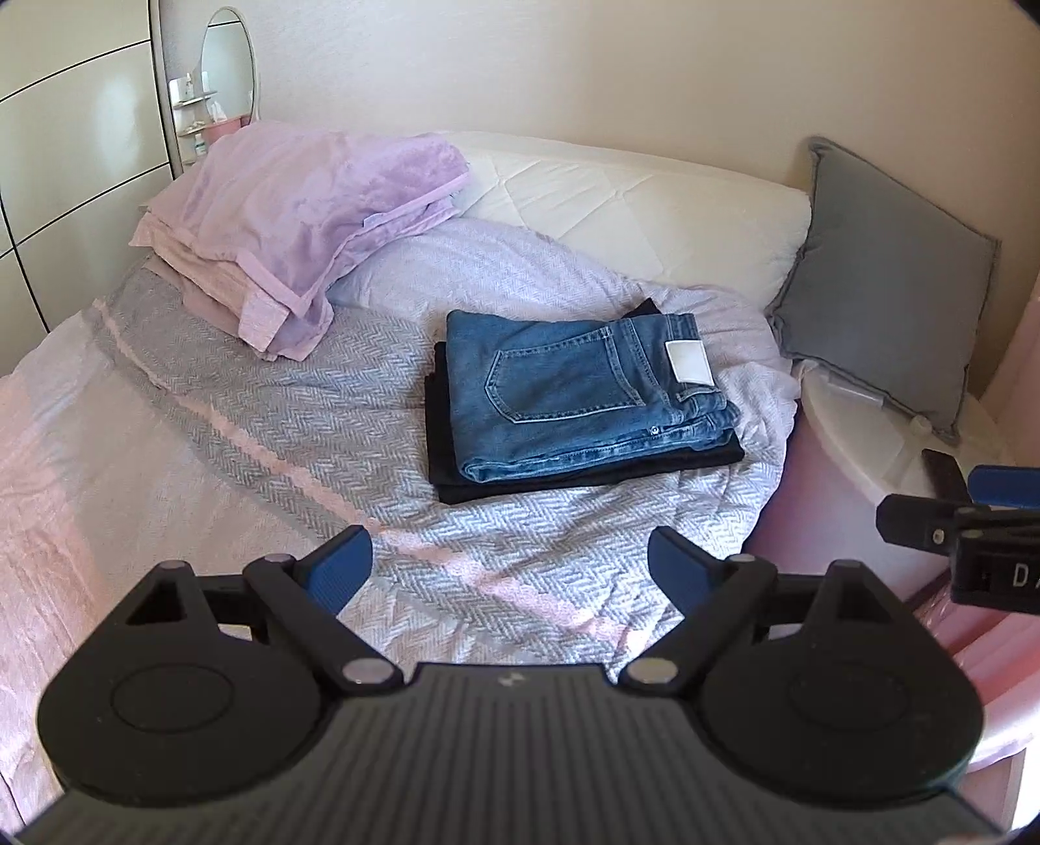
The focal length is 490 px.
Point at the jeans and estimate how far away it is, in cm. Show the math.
Position in the image: (543, 397)
Edge pixels: (450, 397), (680, 382)
Apparent span = sqrt((680 - 450)^2 + (397 - 382)^2) = 230 px
Physical span: about 26.4 cm
Depth = focal length * physical span / apparent span = 490 * 26.4 / 230 = 56.2 cm
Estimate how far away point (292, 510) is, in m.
0.526
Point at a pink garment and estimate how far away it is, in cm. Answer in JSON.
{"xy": [283, 207], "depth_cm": 64.2}
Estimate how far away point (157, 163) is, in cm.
136.3
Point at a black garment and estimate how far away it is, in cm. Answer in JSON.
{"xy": [453, 488], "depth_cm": 51.7}
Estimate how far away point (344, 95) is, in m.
1.028
